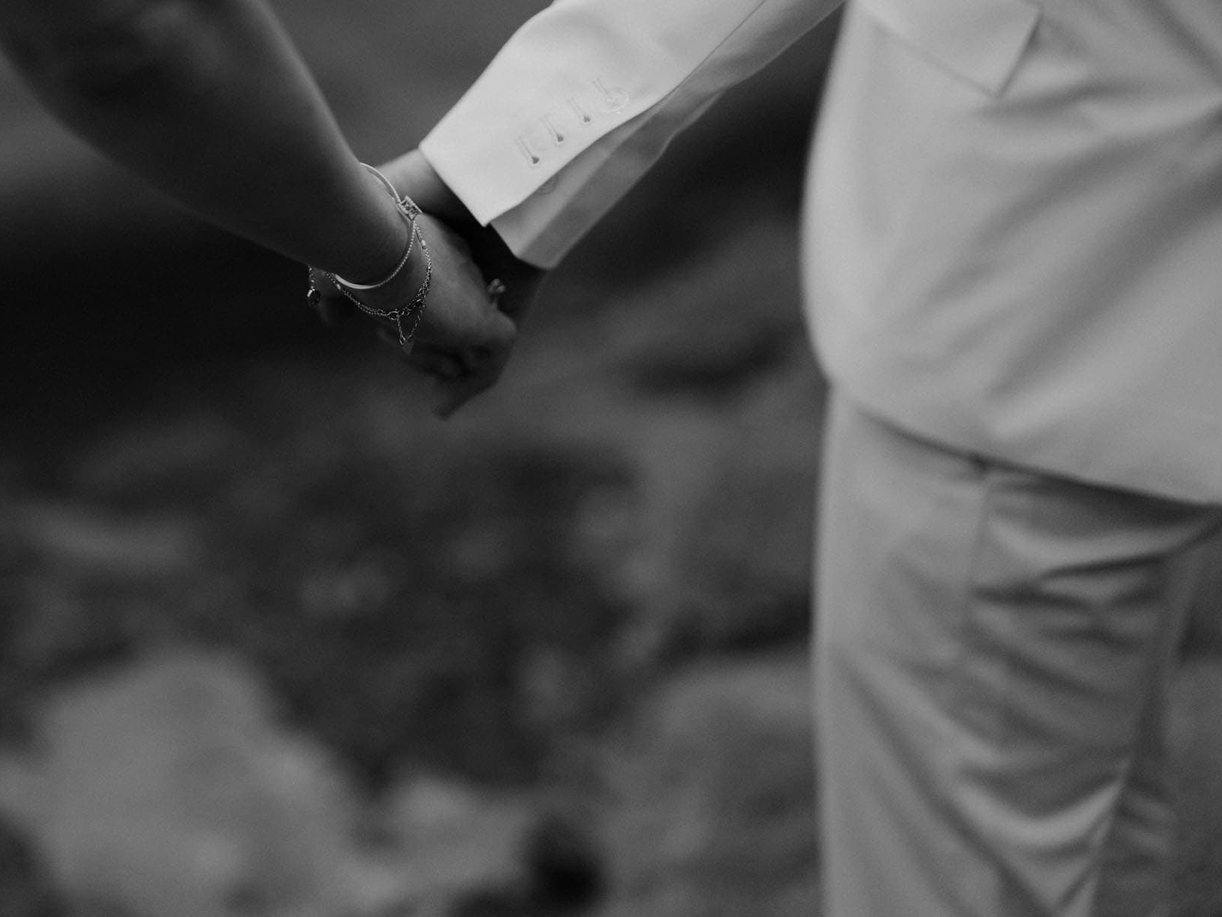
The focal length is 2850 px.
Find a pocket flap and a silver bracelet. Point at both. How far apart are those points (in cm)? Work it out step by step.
Pocket flap: pixel (955, 11), depth ≈ 135.1 cm
Silver bracelet: pixel (361, 288), depth ≈ 131.8 cm
Gap in the image plane ≈ 31.1 cm
Depth gap = 135.1 − 131.8 = 3.3 cm
Straight-line distance = √(gap in the image plane² + depth gap²) = √(31.1² + 3.3²) = 31.3 cm
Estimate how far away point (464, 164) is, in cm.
139.4
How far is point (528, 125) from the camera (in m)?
1.379
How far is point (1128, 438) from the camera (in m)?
1.341
